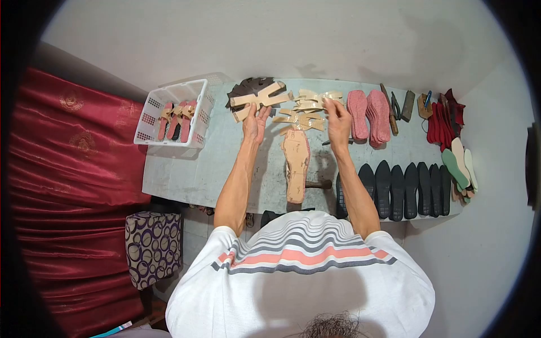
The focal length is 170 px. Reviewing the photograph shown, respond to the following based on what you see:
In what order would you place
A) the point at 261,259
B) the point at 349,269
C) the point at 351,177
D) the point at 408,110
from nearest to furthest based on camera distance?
the point at 349,269 < the point at 261,259 < the point at 351,177 < the point at 408,110

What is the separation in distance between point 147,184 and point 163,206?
955 millimetres

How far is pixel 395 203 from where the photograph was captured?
0.60 m

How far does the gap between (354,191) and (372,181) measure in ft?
1.06

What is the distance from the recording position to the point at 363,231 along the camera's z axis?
1.224 feet

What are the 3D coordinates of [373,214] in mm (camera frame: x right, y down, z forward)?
(244, 118, 368)

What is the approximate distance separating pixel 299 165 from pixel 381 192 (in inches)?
15.40

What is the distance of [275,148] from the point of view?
2.541ft

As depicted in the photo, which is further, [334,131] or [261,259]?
[334,131]

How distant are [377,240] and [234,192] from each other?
1.173 ft

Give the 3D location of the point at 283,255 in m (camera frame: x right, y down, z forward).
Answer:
(0.013, 0.127, 0.227)

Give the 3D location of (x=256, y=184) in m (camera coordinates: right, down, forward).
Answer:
(-0.081, 0.078, 0.757)

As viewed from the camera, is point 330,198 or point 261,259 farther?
point 330,198

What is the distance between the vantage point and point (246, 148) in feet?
1.60

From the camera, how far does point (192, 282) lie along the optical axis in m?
0.19

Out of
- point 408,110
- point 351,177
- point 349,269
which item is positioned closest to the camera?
point 349,269

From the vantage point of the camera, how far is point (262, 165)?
0.77 meters

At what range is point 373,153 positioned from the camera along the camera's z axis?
68.0 cm

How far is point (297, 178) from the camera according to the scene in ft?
1.81

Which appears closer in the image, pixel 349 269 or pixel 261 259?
pixel 349 269

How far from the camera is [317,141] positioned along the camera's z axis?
0.74 metres

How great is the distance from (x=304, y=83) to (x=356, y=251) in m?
0.80

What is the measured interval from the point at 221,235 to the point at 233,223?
67mm
